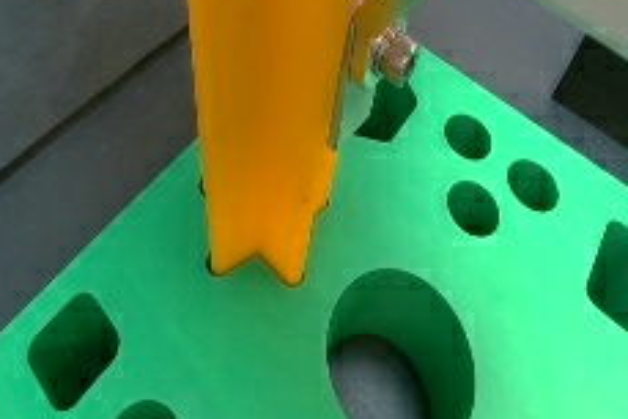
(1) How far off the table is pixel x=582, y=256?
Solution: 4.6 cm
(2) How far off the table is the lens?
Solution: 19.6 cm
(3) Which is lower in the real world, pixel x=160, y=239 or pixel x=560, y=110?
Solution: pixel x=560, y=110
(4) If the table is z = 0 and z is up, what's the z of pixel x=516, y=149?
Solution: 4.7 cm
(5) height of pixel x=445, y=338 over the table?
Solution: 3.4 cm
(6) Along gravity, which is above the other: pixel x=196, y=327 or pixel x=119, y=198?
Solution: pixel x=196, y=327
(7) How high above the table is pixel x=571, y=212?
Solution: 4.6 cm
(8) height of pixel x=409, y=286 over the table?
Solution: 4.1 cm
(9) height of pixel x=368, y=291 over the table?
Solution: 3.5 cm
